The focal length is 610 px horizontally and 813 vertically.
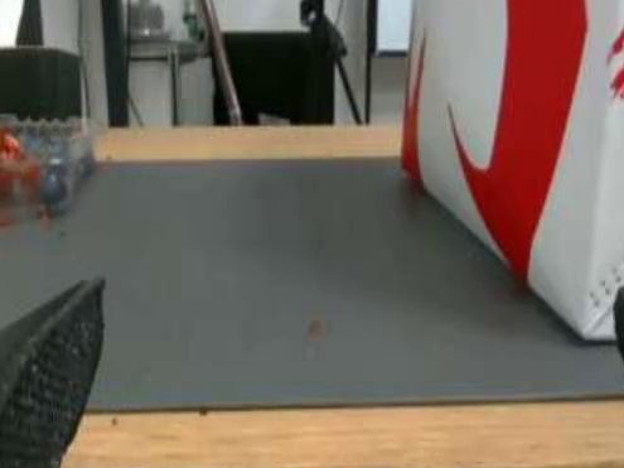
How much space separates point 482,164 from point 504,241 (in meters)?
0.034

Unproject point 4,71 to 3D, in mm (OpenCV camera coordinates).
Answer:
(-347, -137, 688)

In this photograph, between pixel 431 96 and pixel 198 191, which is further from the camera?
pixel 198 191

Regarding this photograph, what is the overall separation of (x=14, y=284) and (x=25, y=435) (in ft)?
0.741

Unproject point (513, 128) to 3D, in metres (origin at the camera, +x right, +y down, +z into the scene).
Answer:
(0.089, -0.035, 0.273)

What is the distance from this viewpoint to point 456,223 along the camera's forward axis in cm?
37.8

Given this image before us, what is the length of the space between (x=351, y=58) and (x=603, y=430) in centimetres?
249.0

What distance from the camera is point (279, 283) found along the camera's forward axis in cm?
29.5

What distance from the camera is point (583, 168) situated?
0.225 meters

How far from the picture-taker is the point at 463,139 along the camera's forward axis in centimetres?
32.5

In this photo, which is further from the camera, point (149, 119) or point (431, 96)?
point (149, 119)

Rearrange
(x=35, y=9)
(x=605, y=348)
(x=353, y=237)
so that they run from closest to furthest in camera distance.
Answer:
(x=605, y=348) < (x=353, y=237) < (x=35, y=9)

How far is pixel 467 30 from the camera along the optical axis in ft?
1.032

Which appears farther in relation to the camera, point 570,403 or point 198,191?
point 198,191

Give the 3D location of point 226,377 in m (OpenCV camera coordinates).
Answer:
(-0.030, 0.038, 0.213)

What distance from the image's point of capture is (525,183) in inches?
10.45

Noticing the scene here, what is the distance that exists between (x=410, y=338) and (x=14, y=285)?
7.45 inches

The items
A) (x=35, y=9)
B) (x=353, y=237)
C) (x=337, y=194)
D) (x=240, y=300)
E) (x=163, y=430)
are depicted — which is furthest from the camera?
(x=35, y=9)

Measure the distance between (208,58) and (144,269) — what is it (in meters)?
2.342

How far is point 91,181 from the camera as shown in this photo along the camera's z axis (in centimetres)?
50.3

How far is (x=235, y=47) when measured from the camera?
268.6cm

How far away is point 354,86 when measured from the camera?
261.6cm

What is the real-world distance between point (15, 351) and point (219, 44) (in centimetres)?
258.0
